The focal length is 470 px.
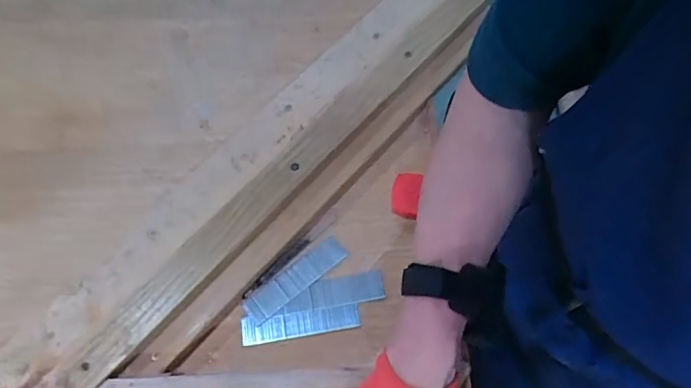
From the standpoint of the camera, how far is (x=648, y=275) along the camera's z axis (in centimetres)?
28.3

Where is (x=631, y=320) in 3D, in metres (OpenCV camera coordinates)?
(0.186, 0.083, 0.309)

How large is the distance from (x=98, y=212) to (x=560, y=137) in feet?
1.500

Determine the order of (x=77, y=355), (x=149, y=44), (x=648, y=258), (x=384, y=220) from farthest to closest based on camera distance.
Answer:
(x=149, y=44), (x=384, y=220), (x=77, y=355), (x=648, y=258)

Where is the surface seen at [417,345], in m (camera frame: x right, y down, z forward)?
(0.055, 0.115, 0.359)

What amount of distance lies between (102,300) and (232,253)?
129mm

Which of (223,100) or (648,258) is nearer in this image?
(648,258)

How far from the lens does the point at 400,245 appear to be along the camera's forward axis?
0.500 meters

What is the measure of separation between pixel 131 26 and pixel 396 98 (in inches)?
13.49

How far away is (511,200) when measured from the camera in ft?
1.207

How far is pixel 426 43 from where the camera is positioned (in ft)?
1.834

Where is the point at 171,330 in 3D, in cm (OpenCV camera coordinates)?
(-16.2, 12.7, 44.1)

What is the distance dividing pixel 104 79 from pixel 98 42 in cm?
4.4

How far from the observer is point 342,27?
0.585 metres

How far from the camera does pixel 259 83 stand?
0.576 m

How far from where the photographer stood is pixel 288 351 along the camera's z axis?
46.5cm

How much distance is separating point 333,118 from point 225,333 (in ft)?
0.816

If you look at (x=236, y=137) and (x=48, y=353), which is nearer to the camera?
(x=48, y=353)

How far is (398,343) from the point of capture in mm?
366

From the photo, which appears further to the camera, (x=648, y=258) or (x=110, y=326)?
(x=110, y=326)

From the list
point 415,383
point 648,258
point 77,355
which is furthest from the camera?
point 77,355

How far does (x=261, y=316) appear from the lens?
1.549ft

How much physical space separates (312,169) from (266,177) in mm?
49
